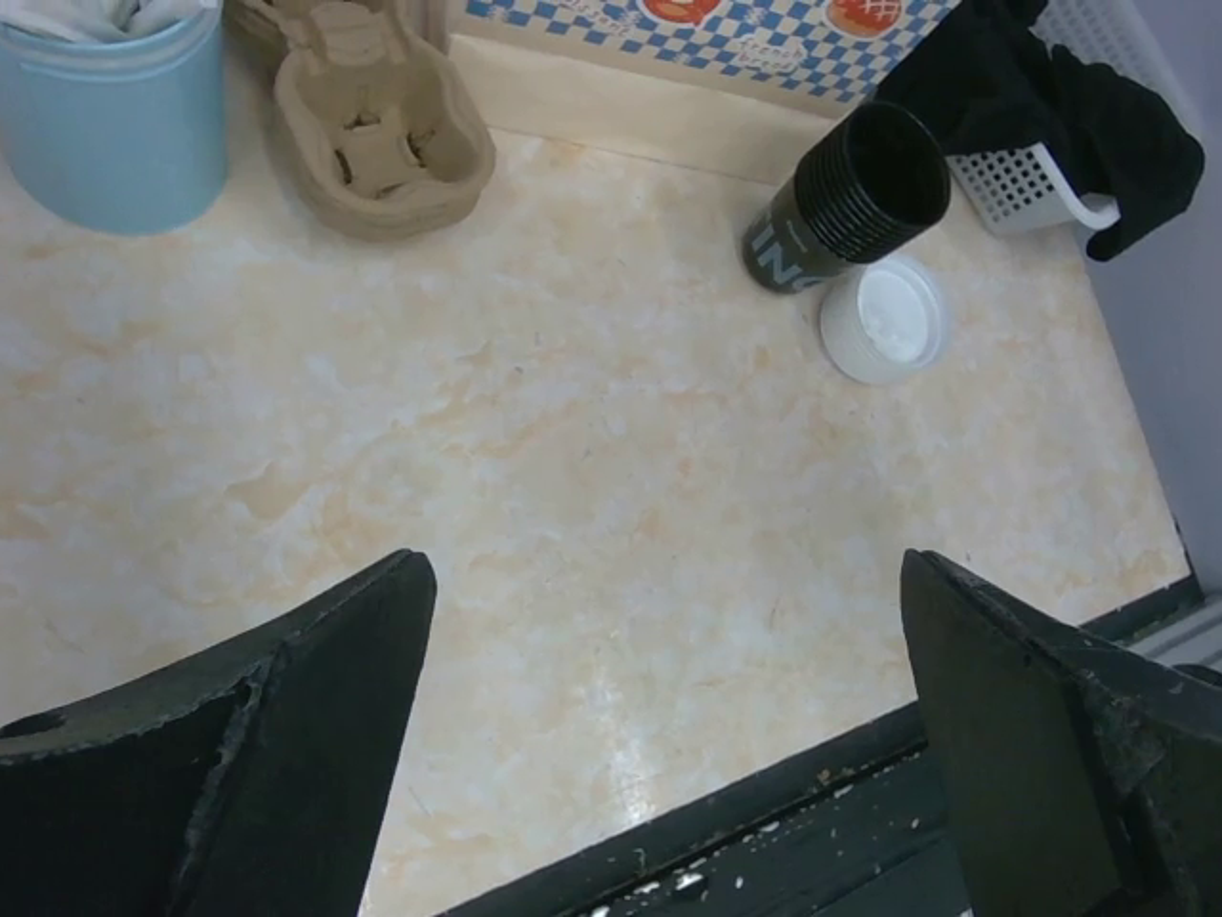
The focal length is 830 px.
The span of the black cup along its longest direction is 15 centimetres.
The black cup is approximately 8 centimetres in width.
Measured point to point, the white sip lid seen at (x=883, y=323) and the black cup seen at (x=865, y=195) are 14 centimetres apart.
Comparing the black cup and the white sip lid, the more distant object is the white sip lid.
